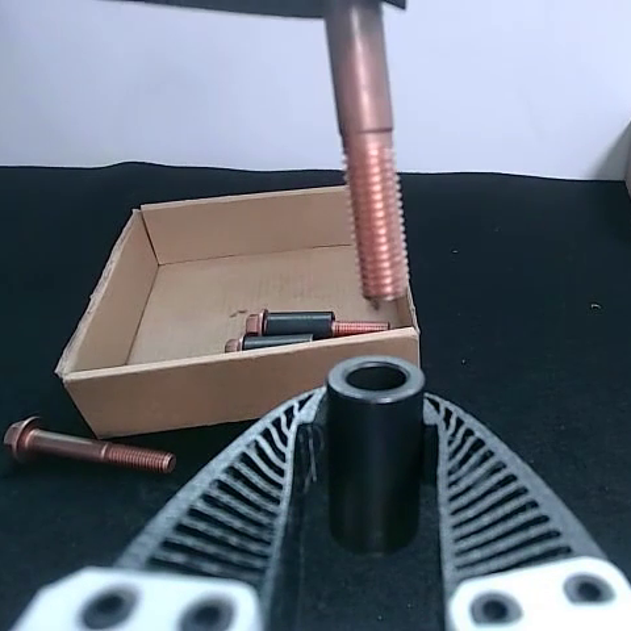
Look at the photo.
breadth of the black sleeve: 0.8 inches
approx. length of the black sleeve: 1.6 inches
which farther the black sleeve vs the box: the box
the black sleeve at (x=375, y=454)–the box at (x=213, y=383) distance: 6.5 inches
